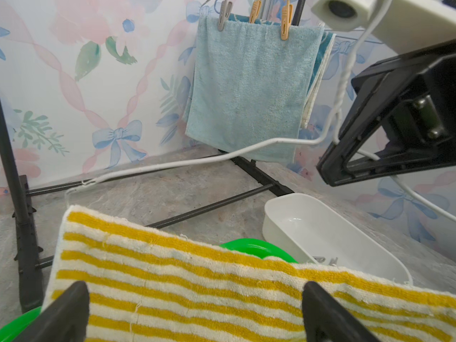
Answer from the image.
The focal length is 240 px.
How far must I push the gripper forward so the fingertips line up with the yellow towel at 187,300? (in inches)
Approximately 1.7 inches.
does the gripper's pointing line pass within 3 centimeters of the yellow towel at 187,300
no
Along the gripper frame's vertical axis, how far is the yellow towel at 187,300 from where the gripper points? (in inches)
Down: 2.8 inches.
